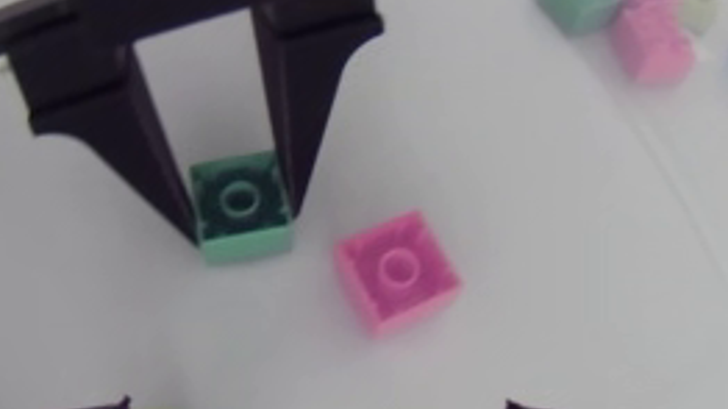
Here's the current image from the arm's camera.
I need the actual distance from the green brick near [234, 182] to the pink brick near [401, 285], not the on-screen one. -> 6.9 centimetres
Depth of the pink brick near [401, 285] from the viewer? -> 20.3 centimetres
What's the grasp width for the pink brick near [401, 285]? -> 3.5 centimetres
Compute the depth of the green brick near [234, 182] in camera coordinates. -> 22.2 centimetres
